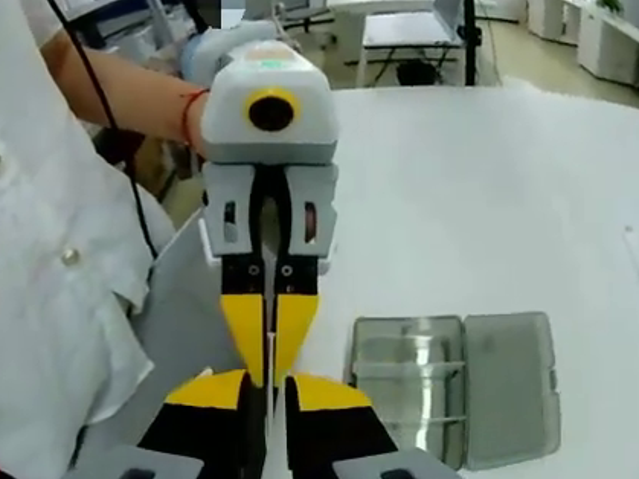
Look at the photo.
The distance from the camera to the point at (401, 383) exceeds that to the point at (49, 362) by 177 mm.
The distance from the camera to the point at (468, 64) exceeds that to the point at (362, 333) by 481 mm.
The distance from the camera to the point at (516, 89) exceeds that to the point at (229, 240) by 511 mm.
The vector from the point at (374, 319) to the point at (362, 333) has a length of 20 mm.
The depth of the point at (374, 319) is 325 mm.
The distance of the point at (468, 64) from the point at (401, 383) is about 919 mm.
